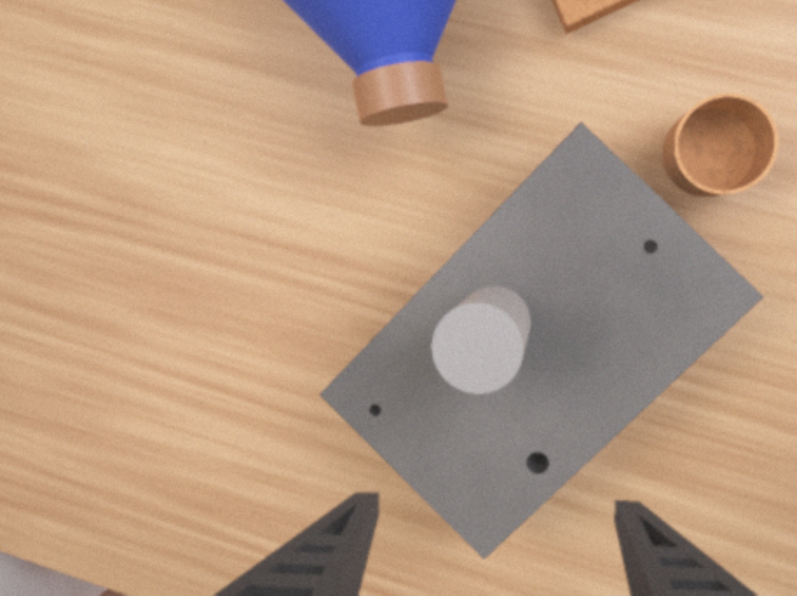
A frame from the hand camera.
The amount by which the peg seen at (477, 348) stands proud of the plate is 50 millimetres.
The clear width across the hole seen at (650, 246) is 4 millimetres.
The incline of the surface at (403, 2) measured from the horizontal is 43 degrees.
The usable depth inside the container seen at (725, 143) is 23 millimetres.
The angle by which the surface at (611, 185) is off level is 0 degrees.
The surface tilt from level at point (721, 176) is 0 degrees.
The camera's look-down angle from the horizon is 76 degrees.
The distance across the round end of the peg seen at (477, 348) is 23 millimetres.
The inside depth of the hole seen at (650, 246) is 6 millimetres.
